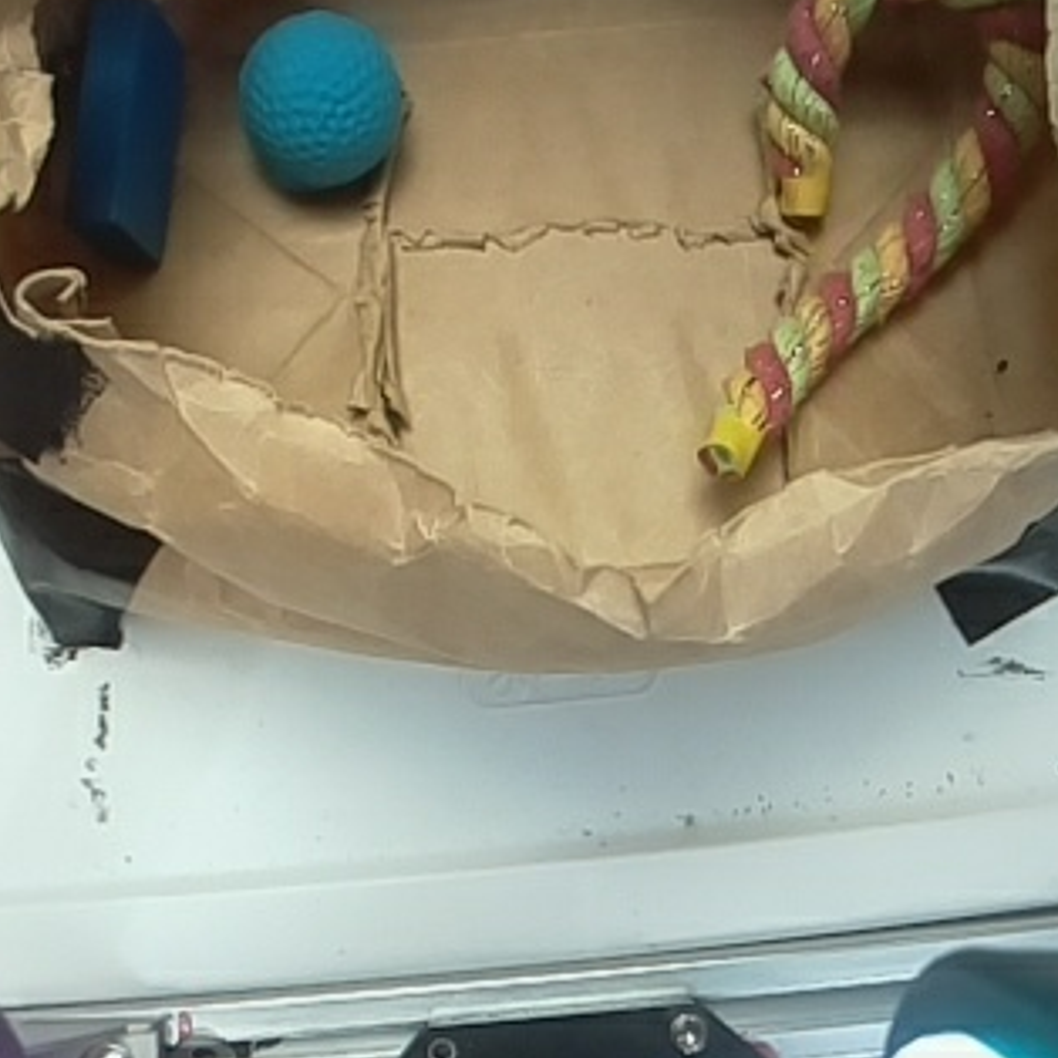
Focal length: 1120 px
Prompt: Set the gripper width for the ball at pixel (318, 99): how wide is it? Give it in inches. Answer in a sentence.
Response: Edge to edge, the ball at pixel (318, 99) spans 1.6 in.

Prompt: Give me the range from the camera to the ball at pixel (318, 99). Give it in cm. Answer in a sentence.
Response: Seen from the camera, the ball at pixel (318, 99) lies at a depth of 26.2 cm.

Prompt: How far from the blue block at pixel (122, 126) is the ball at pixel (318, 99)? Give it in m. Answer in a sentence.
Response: The vector from the ball at pixel (318, 99) to the blue block at pixel (122, 126) has a length of 0.050 m.

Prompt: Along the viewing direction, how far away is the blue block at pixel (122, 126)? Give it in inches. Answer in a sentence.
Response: The range from the camera to the blue block at pixel (122, 126) is 10.6 in.

